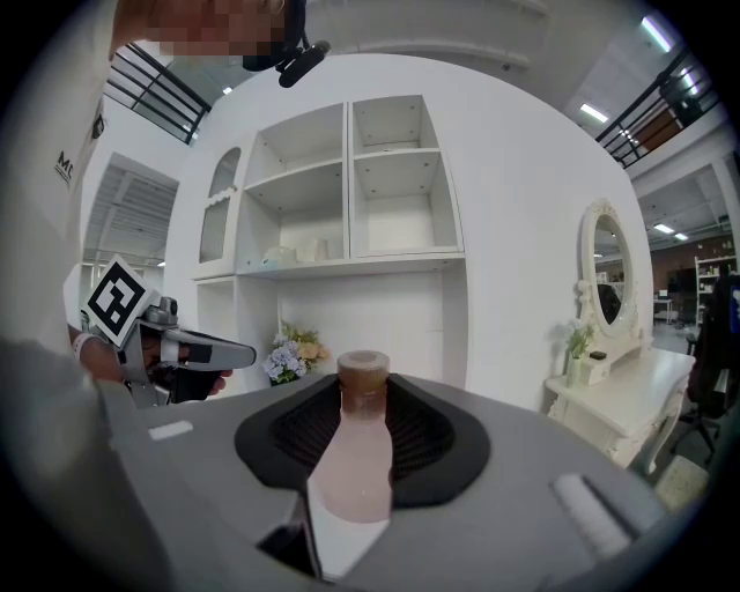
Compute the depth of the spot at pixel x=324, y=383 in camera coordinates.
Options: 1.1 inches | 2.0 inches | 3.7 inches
3.7 inches
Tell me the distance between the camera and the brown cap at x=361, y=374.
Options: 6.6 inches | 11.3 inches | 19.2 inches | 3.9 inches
3.9 inches
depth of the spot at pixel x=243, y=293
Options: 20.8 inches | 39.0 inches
20.8 inches
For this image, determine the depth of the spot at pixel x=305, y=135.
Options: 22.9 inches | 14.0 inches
22.9 inches
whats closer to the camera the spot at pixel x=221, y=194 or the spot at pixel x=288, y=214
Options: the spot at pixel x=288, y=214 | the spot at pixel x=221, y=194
the spot at pixel x=221, y=194
